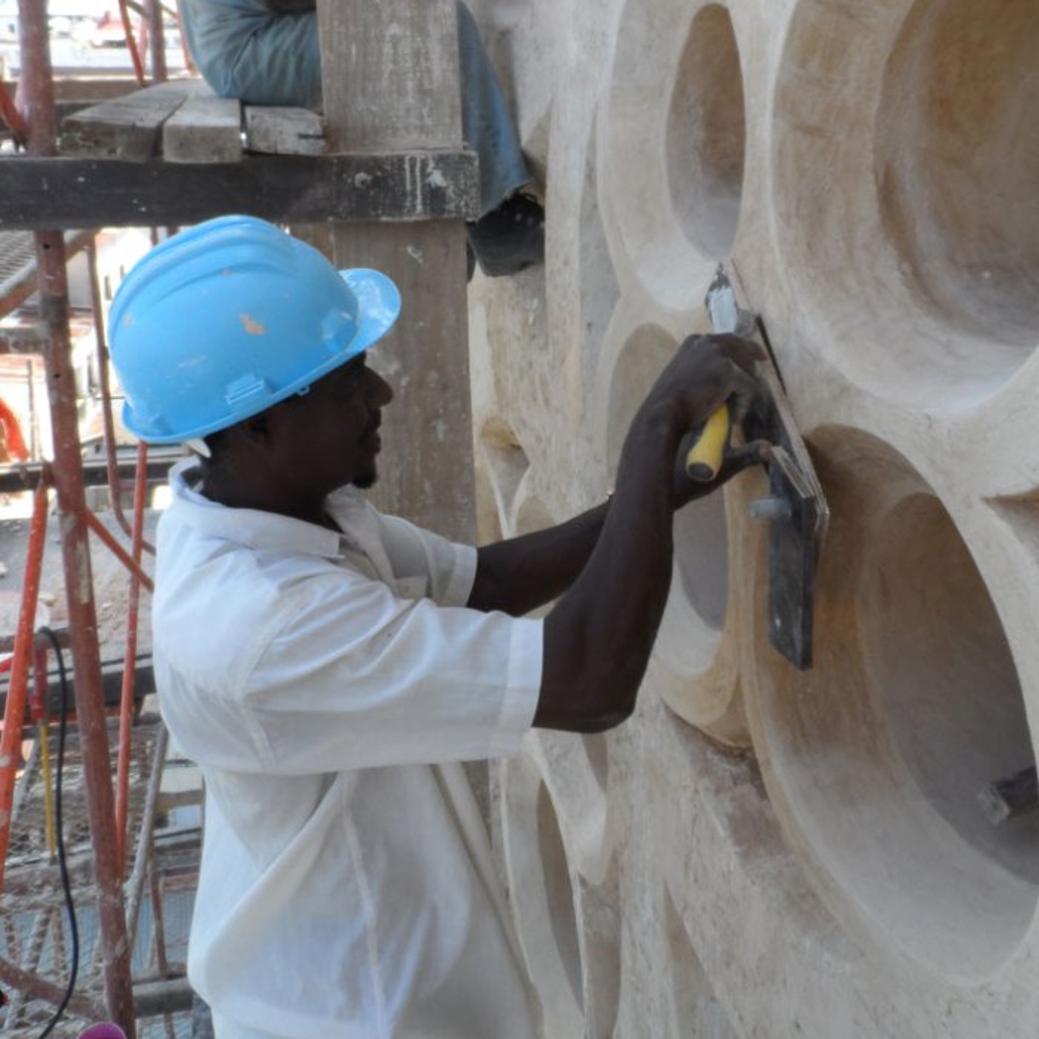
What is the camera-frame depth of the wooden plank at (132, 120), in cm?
256.4
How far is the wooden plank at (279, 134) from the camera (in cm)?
269.1
